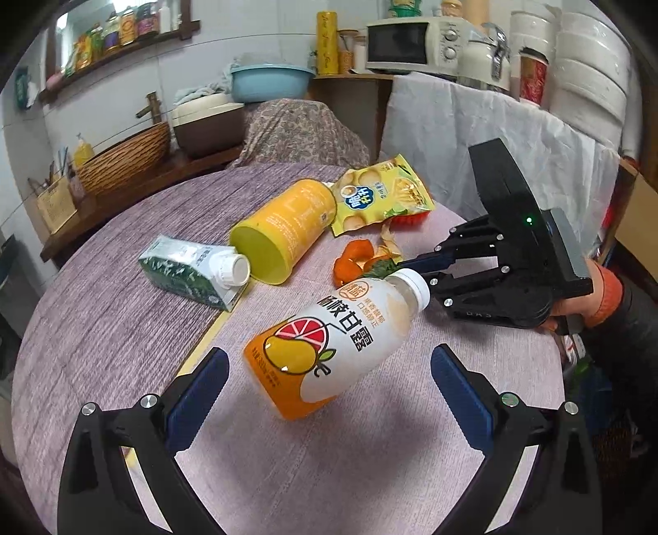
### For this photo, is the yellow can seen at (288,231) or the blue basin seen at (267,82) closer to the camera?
Should be the yellow can.

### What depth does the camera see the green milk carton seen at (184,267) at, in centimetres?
Looks like 20.3 cm.

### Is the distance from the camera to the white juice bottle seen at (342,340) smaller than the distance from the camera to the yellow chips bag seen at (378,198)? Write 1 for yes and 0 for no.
1

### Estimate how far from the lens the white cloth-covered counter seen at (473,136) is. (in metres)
That's 0.535 m.

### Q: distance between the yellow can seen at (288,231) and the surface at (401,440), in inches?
Estimated: 7.6 in.

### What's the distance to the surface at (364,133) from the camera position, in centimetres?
Roughly 110.4 cm from the viewpoint.

